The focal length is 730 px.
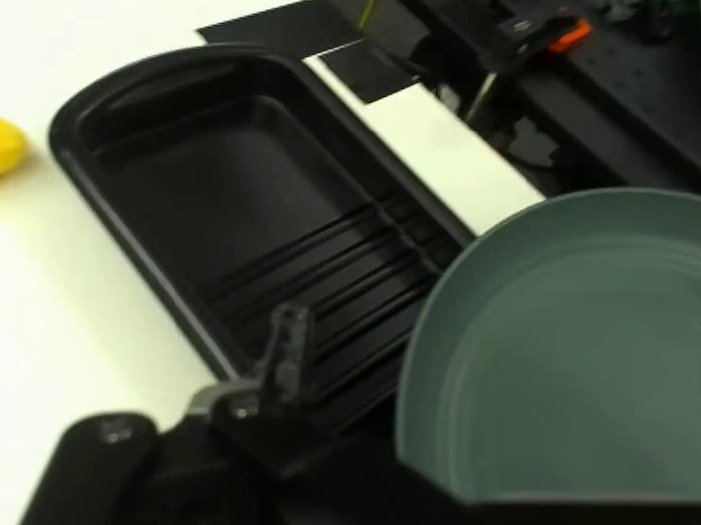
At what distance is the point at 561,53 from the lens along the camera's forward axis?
0.474 m

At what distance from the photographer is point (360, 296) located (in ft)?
1.157

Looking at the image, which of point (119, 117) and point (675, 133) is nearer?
point (119, 117)

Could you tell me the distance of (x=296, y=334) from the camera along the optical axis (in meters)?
0.141

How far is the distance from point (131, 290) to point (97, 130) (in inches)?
3.40

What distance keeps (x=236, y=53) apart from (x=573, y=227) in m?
0.202

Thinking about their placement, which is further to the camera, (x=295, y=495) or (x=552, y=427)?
(x=552, y=427)

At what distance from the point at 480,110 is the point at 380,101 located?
68mm

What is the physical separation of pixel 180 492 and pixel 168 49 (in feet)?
1.172

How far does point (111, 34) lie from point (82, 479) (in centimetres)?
37.3

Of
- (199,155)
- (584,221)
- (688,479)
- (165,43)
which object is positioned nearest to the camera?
(688,479)

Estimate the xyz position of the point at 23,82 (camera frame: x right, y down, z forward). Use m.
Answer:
(-0.171, -0.095, 0.385)

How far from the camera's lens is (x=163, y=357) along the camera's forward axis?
317mm

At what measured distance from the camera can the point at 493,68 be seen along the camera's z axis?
44.9 cm

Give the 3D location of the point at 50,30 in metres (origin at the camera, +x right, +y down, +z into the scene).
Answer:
(-0.168, -0.131, 0.410)

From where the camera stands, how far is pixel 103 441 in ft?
0.348

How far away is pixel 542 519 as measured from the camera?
9.2 cm

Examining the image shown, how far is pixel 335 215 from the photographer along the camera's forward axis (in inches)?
14.86

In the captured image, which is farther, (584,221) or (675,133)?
(675,133)

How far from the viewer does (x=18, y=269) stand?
0.325 m

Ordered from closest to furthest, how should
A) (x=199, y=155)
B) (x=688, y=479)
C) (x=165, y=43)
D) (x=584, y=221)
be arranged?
(x=688, y=479) < (x=584, y=221) < (x=199, y=155) < (x=165, y=43)

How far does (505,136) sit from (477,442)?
0.789 ft

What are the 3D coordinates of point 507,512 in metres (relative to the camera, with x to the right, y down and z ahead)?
(0.019, 0.030, 0.089)
